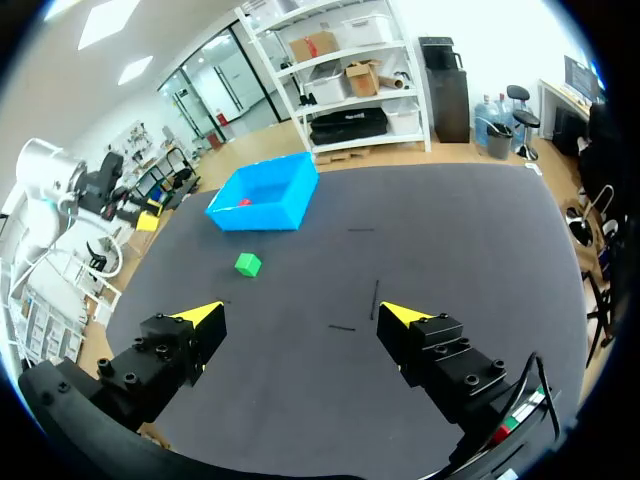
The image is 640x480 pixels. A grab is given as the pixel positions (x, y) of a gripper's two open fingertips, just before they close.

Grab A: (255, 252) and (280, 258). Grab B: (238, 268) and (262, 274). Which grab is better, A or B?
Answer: B

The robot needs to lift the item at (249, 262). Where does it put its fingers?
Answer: [[232, 276], [271, 255]]

